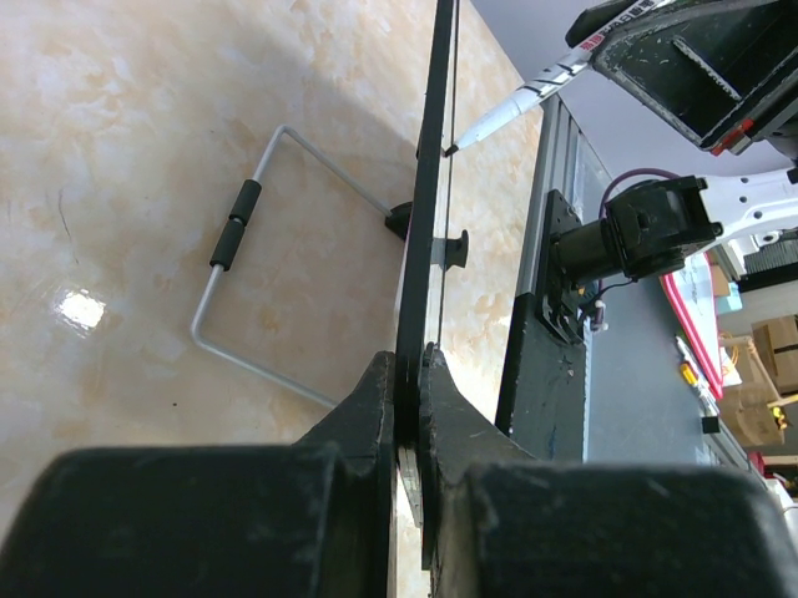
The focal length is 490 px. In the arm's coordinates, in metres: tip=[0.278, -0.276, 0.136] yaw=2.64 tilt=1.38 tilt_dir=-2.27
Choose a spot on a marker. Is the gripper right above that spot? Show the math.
Marker: at (575, 62)
Going straight down, the gripper lands at: (229, 417)
Gap right in the image ≈ 0.045 m
Gap up in the image ≈ 0.123 m
Image right, in the arm's axes = (cos(yaw), sin(yaw)) = (cos(2.64), sin(2.64)) = (-0.877, 0.481)
Image up, in the arm's axes = (-sin(yaw), cos(yaw)) = (-0.481, -0.877)
Move = gap right · image right + gap up · image up = 0.045 · (-0.877, 0.481) + 0.123 · (-0.481, -0.877) = (-0.099, -0.086) m
Goal = tip + move = (0.278, -0.276) + (-0.099, -0.086) = (0.179, -0.362) m
Distance to move = √((-0.099)² + (-0.086)²) = 0.131 m
Lined up (within 0.02 m)? 0.131 ≥ 0.02, so no
